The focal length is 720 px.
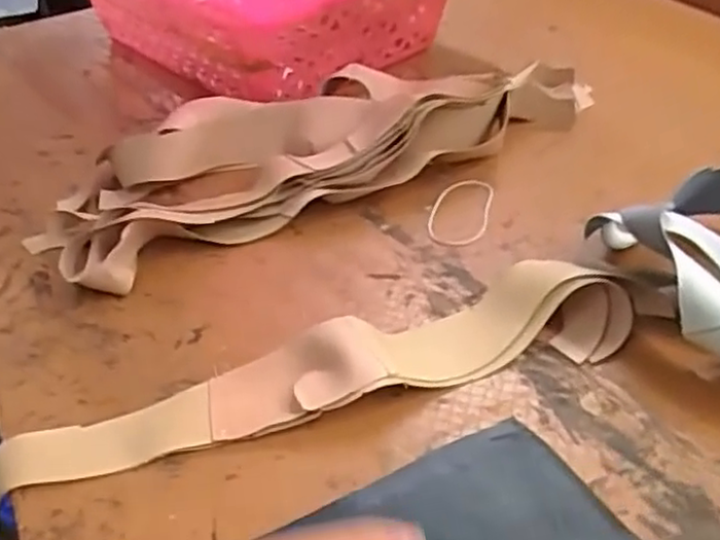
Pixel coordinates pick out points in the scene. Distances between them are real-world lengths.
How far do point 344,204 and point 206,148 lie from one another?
0.453 feet

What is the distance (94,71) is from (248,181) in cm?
31.2

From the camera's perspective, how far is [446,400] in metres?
0.465

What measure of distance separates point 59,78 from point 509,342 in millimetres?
637

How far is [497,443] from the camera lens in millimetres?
415

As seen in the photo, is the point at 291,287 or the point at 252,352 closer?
the point at 252,352

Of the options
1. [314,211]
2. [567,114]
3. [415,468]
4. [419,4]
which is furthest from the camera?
[419,4]

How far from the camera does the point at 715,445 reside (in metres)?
0.439

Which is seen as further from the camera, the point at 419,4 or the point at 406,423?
the point at 419,4

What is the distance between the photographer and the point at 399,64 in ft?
2.720

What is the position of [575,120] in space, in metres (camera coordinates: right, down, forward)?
(0.199, -0.138, 0.719)

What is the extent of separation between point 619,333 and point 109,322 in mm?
360

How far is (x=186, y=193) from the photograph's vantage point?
2.172 feet

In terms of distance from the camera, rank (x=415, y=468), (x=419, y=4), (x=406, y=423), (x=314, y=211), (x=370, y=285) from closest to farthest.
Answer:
(x=415, y=468), (x=406, y=423), (x=370, y=285), (x=314, y=211), (x=419, y=4)

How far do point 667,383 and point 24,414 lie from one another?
0.420 m

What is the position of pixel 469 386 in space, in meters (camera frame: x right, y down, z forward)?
(0.070, 0.076, 0.473)

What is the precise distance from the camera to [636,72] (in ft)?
3.122

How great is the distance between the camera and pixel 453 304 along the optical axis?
0.539m

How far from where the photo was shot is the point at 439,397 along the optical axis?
0.467 m

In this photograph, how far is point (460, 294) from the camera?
0.544 m

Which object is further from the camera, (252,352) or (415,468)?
(252,352)

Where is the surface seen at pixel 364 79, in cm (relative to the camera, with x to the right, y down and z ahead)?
(0.2, -17.6, 69.7)

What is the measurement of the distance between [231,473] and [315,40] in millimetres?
465
